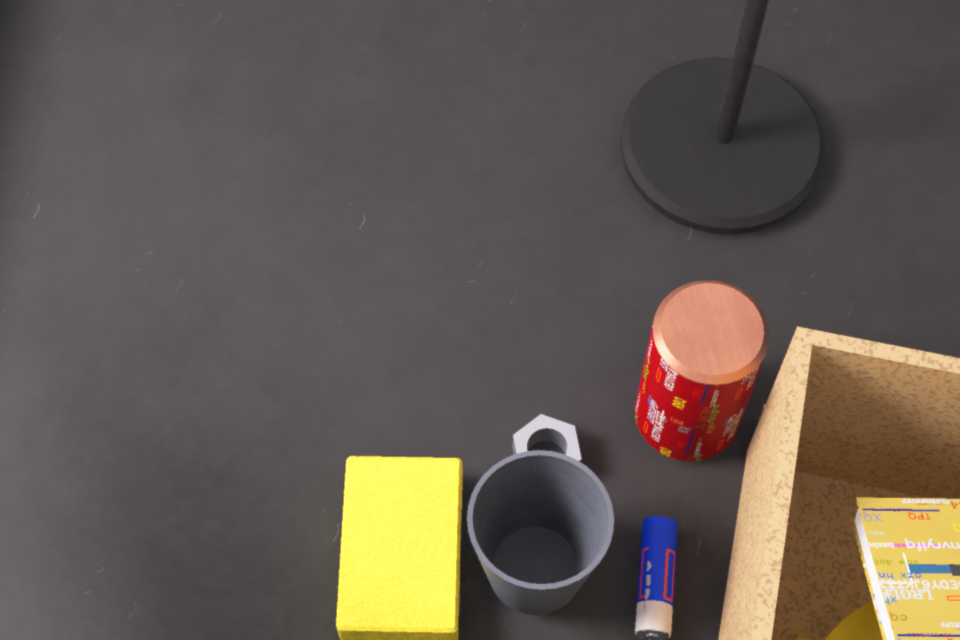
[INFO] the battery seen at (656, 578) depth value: 91.9 centimeters
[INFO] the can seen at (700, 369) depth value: 87.0 centimeters
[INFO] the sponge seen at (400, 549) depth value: 91.5 centimeters
